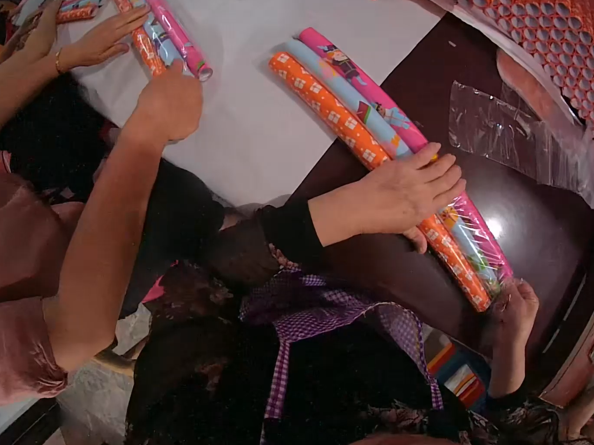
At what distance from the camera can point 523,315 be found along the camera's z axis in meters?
0.26

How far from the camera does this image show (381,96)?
29.8 cm

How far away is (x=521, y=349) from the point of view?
9.74 inches

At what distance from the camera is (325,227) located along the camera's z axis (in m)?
0.29

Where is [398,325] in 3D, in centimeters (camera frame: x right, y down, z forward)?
(12.7, 13.1, 30.2)

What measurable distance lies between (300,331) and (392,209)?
16.9cm

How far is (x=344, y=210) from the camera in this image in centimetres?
28.7

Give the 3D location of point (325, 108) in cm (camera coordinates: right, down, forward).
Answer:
(3.3, -14.1, 30.7)

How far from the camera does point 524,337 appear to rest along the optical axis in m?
0.25

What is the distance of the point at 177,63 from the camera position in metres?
0.29

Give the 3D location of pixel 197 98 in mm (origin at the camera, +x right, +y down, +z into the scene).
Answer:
(-132, -161, 303)

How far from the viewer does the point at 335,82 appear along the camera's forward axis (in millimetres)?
303

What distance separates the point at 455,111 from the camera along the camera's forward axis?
1.028 ft
